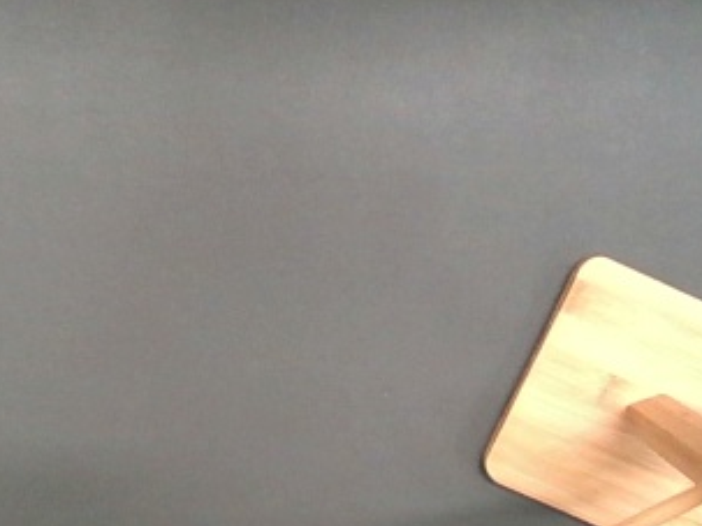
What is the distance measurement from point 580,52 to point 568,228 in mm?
111

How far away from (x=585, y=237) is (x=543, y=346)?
0.247 feet

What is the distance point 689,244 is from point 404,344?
193 millimetres

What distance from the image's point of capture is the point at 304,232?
0.590 m

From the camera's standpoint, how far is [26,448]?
58.8cm

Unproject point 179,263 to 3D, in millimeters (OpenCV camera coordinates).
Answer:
(-114, 0, 586)

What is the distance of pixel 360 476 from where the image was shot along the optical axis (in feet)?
1.972

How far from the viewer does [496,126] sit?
1.944ft

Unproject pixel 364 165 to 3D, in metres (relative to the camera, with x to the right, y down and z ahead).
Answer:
(0.007, -0.062, 0.589)

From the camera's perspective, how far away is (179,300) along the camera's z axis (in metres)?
0.588

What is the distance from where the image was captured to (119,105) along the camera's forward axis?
578mm

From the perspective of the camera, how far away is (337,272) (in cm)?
59.3

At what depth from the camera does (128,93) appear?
0.578 meters

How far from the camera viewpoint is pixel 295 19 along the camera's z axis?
58.2 centimetres

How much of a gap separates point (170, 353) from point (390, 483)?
172mm

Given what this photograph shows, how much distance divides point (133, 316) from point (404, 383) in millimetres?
186

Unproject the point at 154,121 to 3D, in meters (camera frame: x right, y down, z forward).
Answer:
(-0.129, -0.092, 0.580)

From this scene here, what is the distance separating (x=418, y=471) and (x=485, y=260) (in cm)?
14.7
